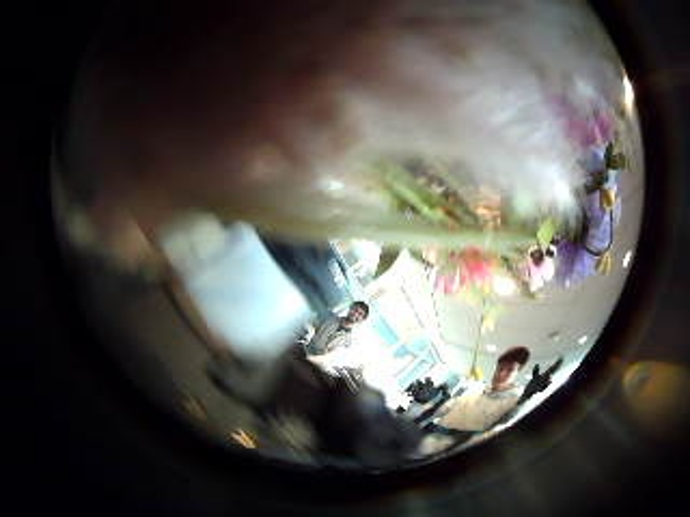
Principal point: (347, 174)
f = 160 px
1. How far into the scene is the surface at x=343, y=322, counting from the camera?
approximately 43.3 in
